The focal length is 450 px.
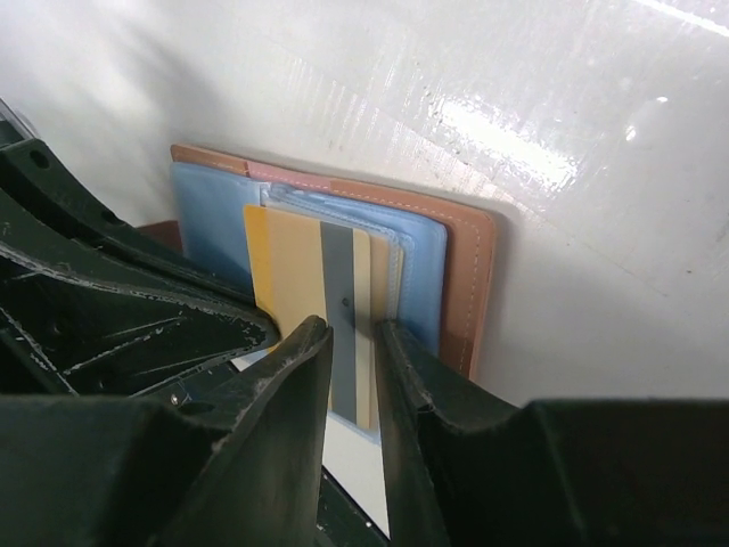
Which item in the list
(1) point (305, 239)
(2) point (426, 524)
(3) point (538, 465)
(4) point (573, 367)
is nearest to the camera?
(3) point (538, 465)

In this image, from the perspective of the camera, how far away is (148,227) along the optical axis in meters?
0.23

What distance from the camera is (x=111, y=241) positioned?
6.88 inches

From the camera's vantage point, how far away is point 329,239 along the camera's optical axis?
14.8cm

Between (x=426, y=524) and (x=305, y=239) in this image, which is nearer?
(x=426, y=524)

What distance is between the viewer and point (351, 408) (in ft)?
0.58

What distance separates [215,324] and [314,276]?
0.163ft

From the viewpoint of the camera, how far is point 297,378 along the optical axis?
0.09m

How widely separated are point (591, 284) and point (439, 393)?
0.06 m

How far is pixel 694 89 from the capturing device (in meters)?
0.09

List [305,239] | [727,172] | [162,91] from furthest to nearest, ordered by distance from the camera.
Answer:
[162,91] → [305,239] → [727,172]

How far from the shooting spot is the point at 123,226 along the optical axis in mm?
185

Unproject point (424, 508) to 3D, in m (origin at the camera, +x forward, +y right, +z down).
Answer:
(0.063, 0.009, 0.034)

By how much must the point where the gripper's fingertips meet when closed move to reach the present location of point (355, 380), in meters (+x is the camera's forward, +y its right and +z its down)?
(0.019, 0.000, 0.023)

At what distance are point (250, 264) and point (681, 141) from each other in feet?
0.50

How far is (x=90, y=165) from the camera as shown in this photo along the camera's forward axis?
291 mm

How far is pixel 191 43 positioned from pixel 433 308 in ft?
0.49

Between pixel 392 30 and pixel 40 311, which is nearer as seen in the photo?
pixel 392 30

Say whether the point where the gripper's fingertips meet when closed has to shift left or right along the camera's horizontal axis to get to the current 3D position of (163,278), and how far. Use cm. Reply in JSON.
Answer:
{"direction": "left", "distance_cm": 7.5}

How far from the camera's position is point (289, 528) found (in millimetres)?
77

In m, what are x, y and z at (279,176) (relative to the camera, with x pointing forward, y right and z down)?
(0.165, -0.030, -0.035)

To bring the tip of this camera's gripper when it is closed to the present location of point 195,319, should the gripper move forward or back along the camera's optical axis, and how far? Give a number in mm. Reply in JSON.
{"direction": "forward", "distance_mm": 27}

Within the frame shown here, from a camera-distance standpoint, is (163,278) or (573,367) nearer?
(573,367)

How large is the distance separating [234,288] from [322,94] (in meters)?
0.09

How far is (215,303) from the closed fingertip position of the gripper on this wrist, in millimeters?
61

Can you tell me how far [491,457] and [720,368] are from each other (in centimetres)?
9.4

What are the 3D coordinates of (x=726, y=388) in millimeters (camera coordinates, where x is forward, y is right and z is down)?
(99, 82, 26)
